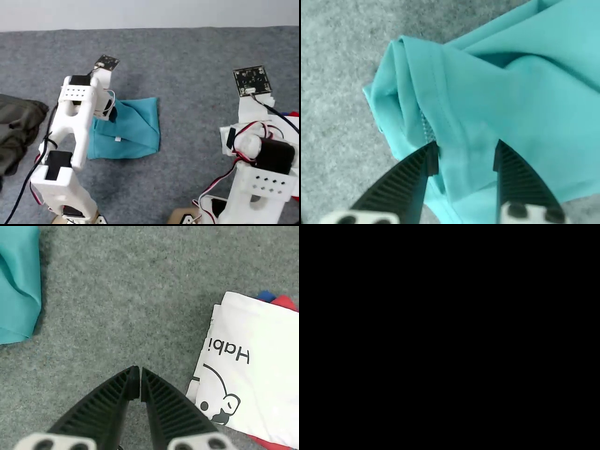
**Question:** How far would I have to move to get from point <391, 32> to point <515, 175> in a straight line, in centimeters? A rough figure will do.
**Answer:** 11

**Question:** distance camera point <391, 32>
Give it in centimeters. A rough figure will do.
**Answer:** 13

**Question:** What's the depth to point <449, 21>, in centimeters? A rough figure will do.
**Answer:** 14

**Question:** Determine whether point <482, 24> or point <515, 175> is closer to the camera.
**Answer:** point <515, 175>

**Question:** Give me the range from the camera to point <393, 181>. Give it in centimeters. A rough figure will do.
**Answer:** 10

